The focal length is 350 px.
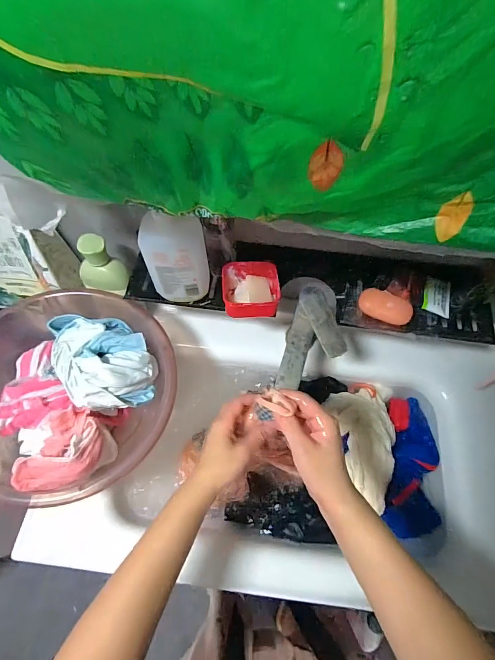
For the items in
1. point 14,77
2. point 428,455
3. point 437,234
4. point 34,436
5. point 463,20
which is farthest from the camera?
point 428,455

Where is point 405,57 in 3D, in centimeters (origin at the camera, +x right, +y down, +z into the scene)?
(8.0, -13.6, 18.0)

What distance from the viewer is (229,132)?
0.23 m

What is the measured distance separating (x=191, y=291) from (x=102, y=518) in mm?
440

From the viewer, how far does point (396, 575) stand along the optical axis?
1.043 ft

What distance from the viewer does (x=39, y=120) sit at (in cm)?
23.0

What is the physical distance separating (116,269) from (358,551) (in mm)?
549

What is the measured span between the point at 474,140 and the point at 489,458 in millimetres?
576

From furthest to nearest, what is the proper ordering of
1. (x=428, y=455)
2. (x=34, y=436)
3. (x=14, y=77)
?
(x=428, y=455)
(x=34, y=436)
(x=14, y=77)

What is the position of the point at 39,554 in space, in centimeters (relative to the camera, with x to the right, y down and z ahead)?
(-32.9, 35.7, 54.6)

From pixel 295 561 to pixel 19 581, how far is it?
1261 mm

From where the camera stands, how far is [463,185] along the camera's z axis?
10.62 inches

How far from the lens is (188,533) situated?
0.38 metres

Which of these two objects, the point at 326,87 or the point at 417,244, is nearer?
the point at 326,87

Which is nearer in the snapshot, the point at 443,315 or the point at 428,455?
the point at 443,315

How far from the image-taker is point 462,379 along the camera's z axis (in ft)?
2.12

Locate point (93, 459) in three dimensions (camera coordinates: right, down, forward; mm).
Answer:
(-220, 186, 497)

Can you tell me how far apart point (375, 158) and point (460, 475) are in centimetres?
60.0

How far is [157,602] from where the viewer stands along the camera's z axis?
34.1 centimetres

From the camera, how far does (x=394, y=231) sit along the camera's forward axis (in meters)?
0.32

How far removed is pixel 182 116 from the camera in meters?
0.23

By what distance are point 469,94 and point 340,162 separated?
79 mm

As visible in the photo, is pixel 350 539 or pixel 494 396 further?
pixel 494 396
